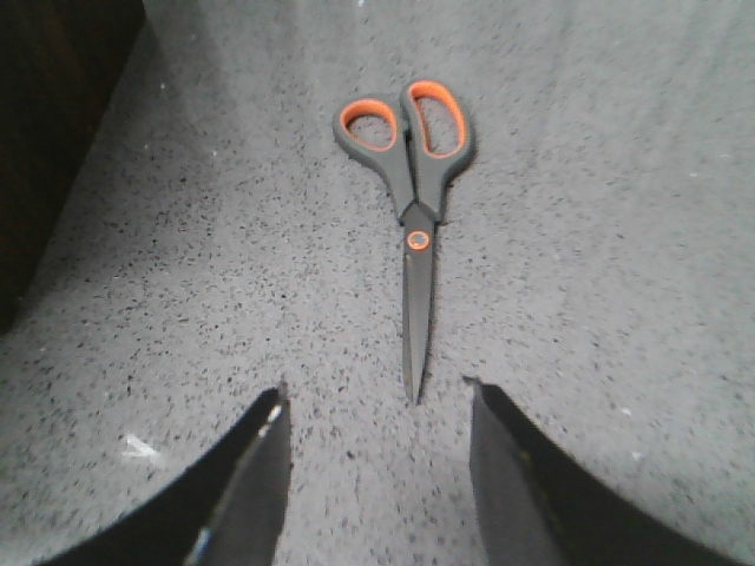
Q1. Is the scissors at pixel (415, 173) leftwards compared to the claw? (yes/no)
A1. No

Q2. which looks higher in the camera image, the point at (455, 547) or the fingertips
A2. In the camera image, the fingertips appear higher than the point at (455, 547).

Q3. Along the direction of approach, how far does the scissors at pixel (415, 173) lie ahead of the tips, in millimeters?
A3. Counting only the direction the gripper points, the scissors at pixel (415, 173) is ahead of the jaw tips by 214mm.

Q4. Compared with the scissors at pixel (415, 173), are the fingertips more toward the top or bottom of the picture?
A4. The fingertips are closer to the bottom edge than the scissors at pixel (415, 173).

